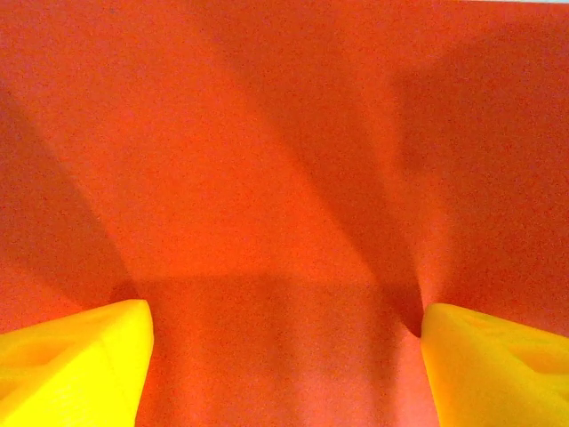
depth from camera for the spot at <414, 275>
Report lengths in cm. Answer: Roughly 9.0 centimeters from the viewpoint.
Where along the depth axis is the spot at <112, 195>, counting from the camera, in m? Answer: Somewhere near 0.088 meters.
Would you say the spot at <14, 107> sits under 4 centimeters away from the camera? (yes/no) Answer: no
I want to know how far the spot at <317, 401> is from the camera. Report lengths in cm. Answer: Estimated at 9.6 centimeters.
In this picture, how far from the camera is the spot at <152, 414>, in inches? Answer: 3.8 inches.
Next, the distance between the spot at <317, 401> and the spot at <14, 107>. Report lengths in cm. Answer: My estimate is 11.0 centimeters.
